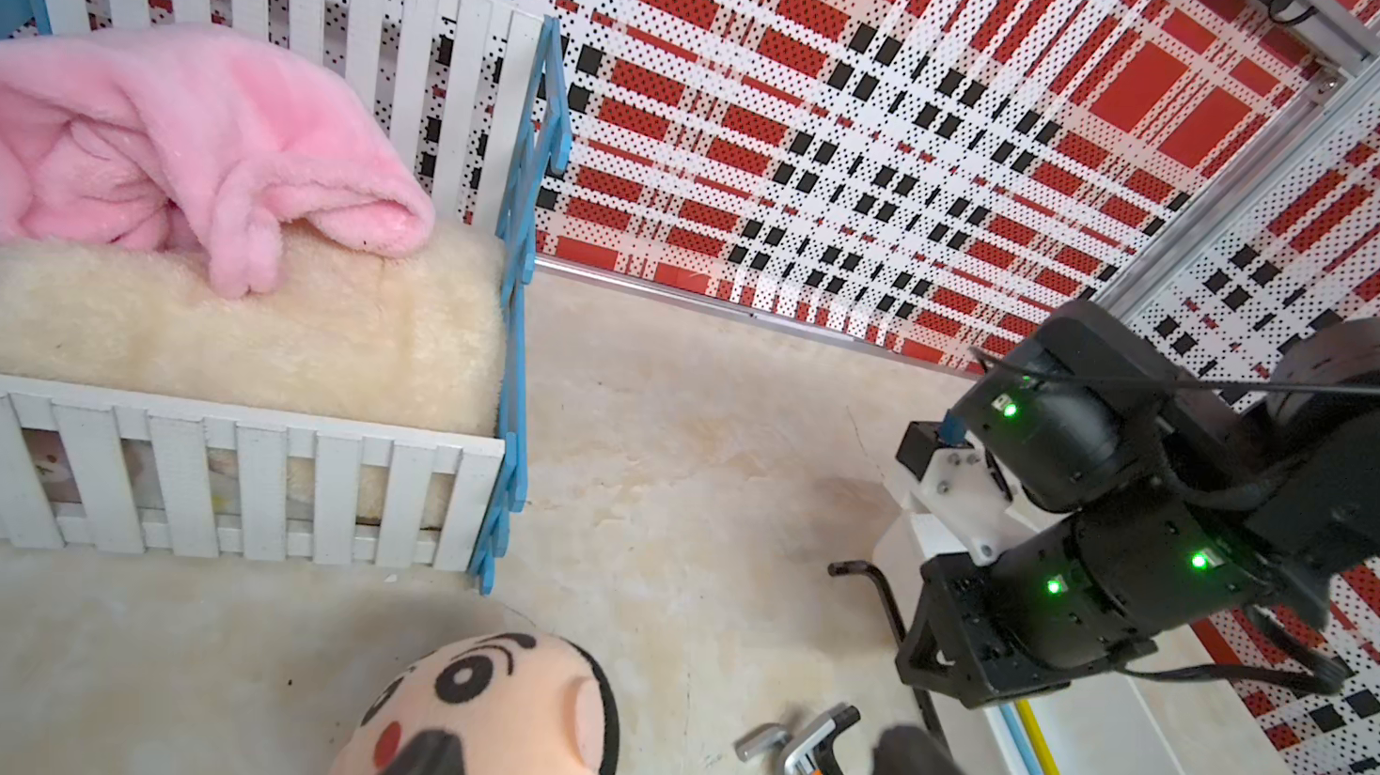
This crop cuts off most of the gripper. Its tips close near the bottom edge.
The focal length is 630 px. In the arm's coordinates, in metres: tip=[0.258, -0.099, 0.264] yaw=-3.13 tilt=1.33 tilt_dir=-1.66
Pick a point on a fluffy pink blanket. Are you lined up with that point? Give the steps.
Fluffy pink blanket: at (141, 146)
Going straight down, the gripper lands: below the image
Gap right in the image ≈ -0.210 m
Gap up in the image ≈ 0.239 m
Image right, in the arm's axes = (cos(yaw), sin(yaw)) = (cos(-3.13), sin(-3.13)) = (-1.000, -0.012)
Image up, in the arm's axes = (-sin(yaw), cos(yaw)) = (0.012, -1.000)
Move = gap right × image right + gap up × image up = -0.210 × (-1.000, -0.012) + 0.239 × (0.012, -1.000) = (0.213, -0.236) m
New position = tip + move = (0.258, -0.099) + (0.213, -0.236) = (0.471, -0.335) m
Length of the move = √(0.213² + (-0.236)²) = 0.318 m
Lined up (within 0.02 m)? 0.318 ≥ 0.02, so no
